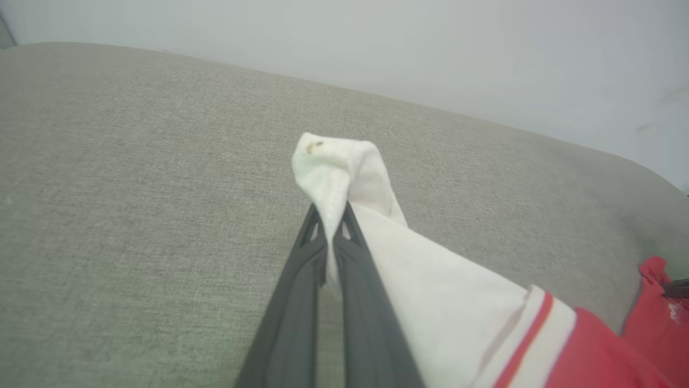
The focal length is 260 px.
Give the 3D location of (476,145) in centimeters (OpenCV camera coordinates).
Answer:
(16.1, -4.8, 31.8)

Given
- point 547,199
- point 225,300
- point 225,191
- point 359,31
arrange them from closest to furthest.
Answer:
point 225,300 → point 225,191 → point 547,199 → point 359,31

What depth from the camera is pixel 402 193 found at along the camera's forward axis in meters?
0.219

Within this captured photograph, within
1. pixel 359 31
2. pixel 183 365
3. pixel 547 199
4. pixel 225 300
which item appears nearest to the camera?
pixel 183 365

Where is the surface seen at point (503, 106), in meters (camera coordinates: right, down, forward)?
(0.354, -0.173, 0.578)

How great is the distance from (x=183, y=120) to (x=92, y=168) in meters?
0.077

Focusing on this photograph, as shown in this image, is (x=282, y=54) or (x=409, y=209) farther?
(x=282, y=54)

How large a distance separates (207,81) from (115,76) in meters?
0.086

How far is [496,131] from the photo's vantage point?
1.207 feet

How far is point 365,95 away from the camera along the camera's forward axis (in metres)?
0.361

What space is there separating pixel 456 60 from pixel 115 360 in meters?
0.598

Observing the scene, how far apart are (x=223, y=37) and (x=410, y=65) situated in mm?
348

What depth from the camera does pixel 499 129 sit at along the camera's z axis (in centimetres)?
37.8

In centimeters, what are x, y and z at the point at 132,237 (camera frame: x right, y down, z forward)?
(-11.7, 2.9, 14.4)

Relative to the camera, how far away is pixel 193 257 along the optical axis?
14.5cm

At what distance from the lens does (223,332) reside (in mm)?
124

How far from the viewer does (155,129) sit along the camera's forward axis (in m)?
0.208

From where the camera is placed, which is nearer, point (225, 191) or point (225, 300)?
point (225, 300)

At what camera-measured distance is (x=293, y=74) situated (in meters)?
0.516

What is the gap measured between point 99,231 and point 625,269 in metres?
0.400

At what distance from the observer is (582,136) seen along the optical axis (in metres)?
0.644

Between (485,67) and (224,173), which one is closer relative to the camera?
(224,173)

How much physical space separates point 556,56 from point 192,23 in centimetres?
68.7
